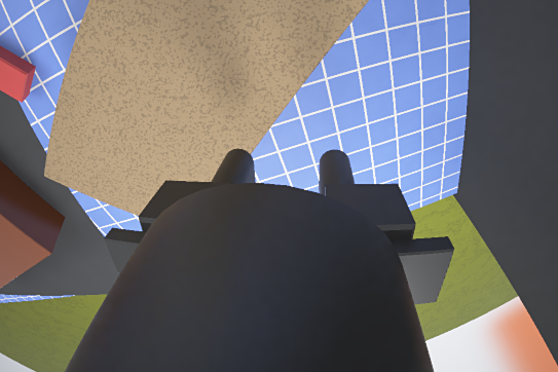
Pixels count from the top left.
From the end effector's own viewpoint, up or down to point at the block at pixel <8, 71>? -> up
In this wrist-cam shot, is the box at pixel <195, 41> right of the fingers? True or false? -> false
Can you confirm the block at pixel <8, 71> lies to the right of the end effector? True or false? -> false
